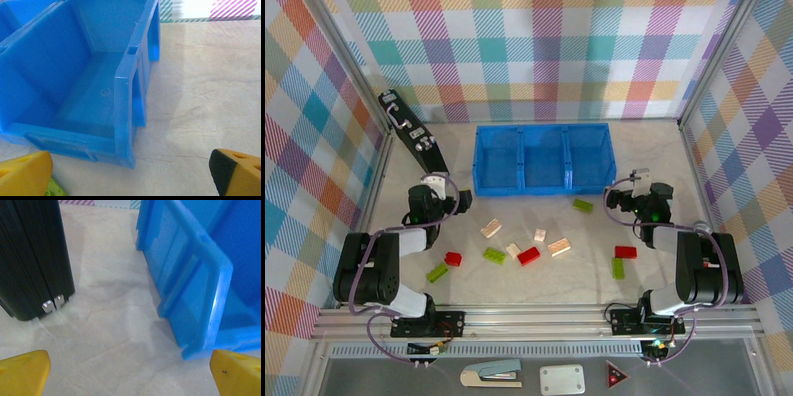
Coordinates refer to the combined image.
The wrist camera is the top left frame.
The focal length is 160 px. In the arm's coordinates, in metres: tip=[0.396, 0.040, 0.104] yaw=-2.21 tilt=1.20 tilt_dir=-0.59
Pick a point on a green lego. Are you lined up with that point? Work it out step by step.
Green lego: pixel (55, 190)
Where the gripper would land if it went straight down: (143, 194)
Offset right in the image ≈ -0.092 m
Offset up in the image ≈ 0.005 m
Image right, in the arm's axes = (cos(yaw), sin(yaw)) = (cos(-2.21), sin(-2.21)) = (-0.597, -0.803)
Image up, in the arm's axes = (-sin(yaw), cos(yaw)) = (0.803, -0.597)
Move = offset right × image right + offset up × image up = -0.092 × (-0.597, -0.803) + 0.005 × (0.803, -0.597) = (0.059, 0.071) m
New position = tip + move = (0.396, 0.040) + (0.059, 0.071) = (0.455, 0.111) m
Length of the move = √(0.059² + 0.071²) = 0.092 m
Lined up (within 0.02 m)? 0.092 ≥ 0.02, so no
